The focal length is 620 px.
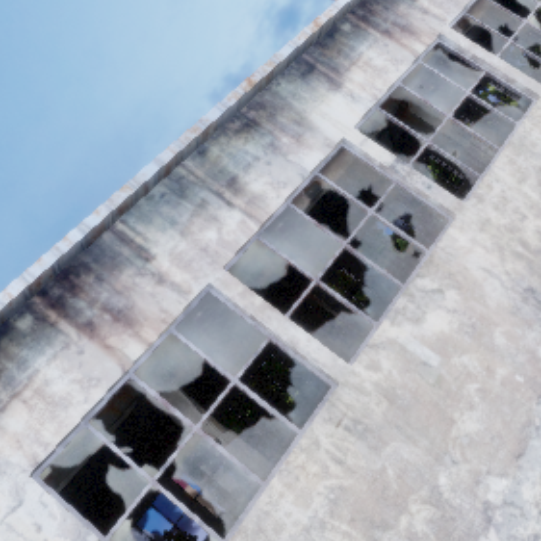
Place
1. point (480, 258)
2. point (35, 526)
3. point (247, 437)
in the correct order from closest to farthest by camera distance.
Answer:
point (35, 526), point (480, 258), point (247, 437)

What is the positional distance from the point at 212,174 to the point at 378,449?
5.41 metres

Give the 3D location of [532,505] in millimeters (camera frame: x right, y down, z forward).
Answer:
(3908, 3463, 9343)

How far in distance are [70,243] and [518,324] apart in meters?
7.59

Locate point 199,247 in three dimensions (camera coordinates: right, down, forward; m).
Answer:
(-1.19, -0.42, 10.36)

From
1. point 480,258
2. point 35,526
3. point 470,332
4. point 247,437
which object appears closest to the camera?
point 35,526

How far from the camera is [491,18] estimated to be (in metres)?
36.5

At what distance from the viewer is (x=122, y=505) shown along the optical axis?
74.4 feet

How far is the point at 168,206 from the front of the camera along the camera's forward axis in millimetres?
10613

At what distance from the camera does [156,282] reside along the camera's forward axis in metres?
9.98

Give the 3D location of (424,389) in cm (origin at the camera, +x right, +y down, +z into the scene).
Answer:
(245, 186, 987)

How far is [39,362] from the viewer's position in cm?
917

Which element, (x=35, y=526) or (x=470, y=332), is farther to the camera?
(x=470, y=332)

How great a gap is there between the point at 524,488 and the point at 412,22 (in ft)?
32.5

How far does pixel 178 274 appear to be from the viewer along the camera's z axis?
10095 mm

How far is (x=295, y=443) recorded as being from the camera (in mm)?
9373

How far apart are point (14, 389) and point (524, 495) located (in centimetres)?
765

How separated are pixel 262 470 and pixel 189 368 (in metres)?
13.2

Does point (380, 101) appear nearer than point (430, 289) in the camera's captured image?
No

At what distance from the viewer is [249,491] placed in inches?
1038

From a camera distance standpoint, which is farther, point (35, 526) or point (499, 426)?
point (499, 426)

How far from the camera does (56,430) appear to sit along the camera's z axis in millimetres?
8809

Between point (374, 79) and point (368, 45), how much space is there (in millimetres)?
996
